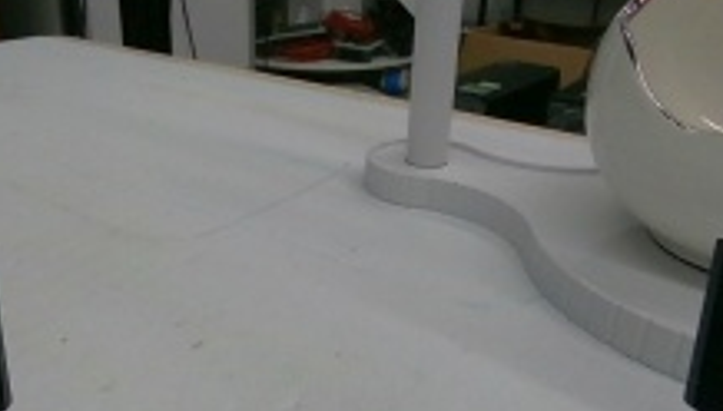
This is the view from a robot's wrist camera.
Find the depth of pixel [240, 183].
0.355 meters
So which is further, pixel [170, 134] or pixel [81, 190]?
pixel [170, 134]
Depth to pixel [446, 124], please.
0.346 meters
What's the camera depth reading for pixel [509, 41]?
2.640 meters
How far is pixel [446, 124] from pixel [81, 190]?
0.178 meters
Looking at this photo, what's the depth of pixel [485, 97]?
1.719 meters
